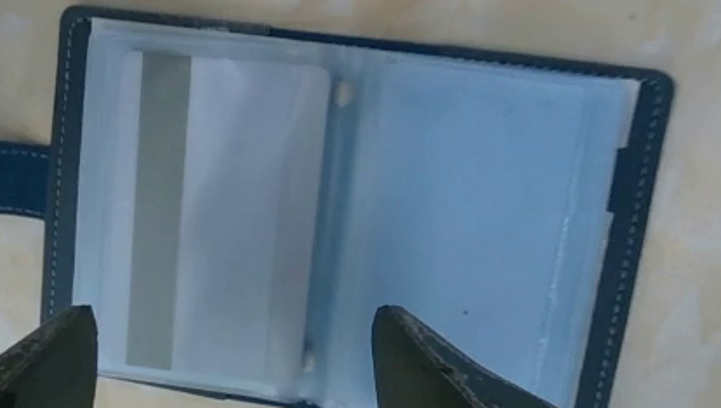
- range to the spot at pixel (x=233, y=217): 19.6 cm
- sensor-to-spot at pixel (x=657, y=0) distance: 19.5 cm
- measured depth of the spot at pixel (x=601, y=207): 19.7 cm
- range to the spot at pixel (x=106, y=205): 19.6 cm
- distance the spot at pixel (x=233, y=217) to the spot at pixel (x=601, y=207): 9.3 cm
